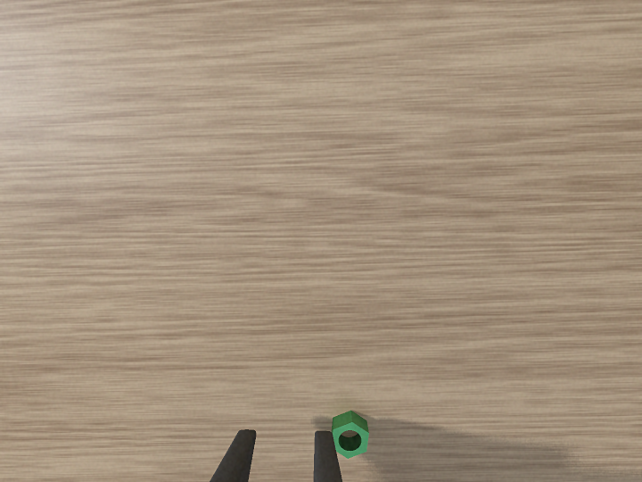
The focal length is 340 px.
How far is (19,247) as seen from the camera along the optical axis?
4.73 inches

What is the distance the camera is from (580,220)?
0.377ft

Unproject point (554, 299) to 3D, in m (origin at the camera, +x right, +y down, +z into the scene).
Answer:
(0.081, 0.020, 0.120)

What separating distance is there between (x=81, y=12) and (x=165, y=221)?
0.07 m

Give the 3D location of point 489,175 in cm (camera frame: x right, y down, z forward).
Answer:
(5.6, -2.2, 11.3)

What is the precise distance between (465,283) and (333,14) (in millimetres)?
98

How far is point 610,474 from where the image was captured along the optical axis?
5.13 inches

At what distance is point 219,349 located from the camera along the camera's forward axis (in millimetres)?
125

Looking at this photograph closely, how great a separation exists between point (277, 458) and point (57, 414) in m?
0.09

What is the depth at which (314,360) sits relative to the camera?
0.12 meters

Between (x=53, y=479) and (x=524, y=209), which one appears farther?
(x=53, y=479)

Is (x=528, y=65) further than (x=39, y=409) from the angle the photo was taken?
No

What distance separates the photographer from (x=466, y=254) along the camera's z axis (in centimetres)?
11.8

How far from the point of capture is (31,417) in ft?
0.43

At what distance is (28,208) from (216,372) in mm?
86

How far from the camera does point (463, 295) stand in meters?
0.12

